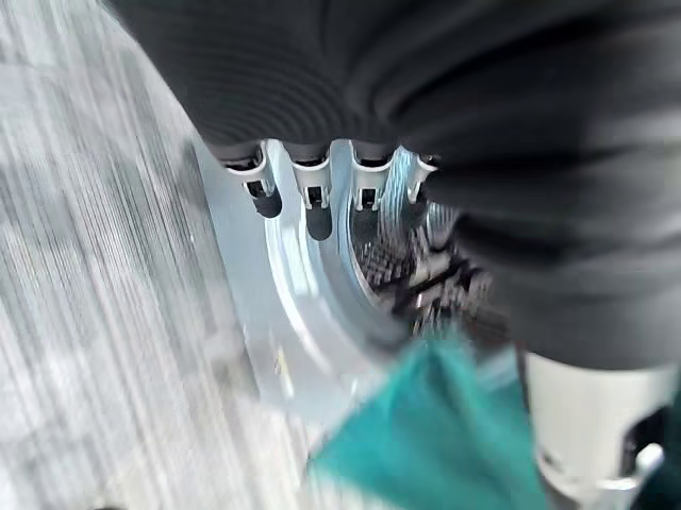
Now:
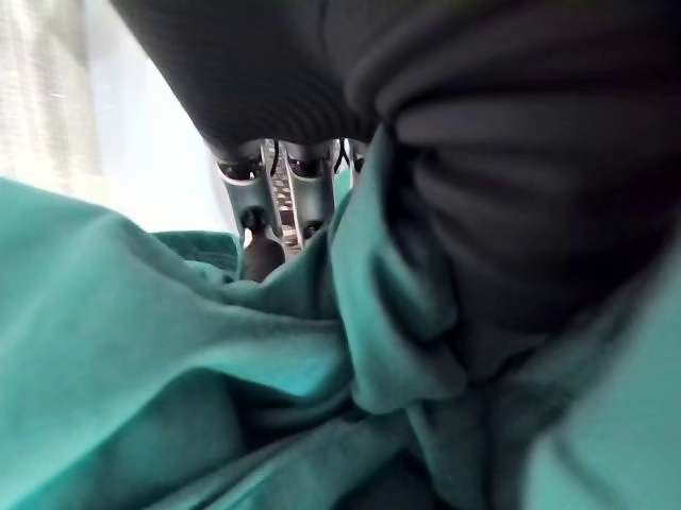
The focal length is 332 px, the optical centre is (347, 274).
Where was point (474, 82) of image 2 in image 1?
on the gripper
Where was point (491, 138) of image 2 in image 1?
on the gripper
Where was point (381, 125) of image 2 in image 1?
on the gripper
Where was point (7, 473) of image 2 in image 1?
out of view
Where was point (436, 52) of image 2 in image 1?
on the gripper
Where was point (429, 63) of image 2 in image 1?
on the gripper
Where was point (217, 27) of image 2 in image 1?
on the gripper
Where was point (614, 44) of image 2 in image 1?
on the gripper
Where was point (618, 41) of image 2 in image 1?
on the gripper
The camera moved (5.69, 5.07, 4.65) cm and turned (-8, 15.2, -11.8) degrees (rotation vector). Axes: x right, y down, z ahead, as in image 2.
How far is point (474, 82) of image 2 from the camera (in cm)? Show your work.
Match in image 1: it moves with the camera, so can't triangulate
Depth by eye ≈ 6.1 cm
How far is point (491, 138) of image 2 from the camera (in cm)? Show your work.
Match in image 1: it moves with the camera, so can't triangulate
Depth by eye ≈ 6.5 cm
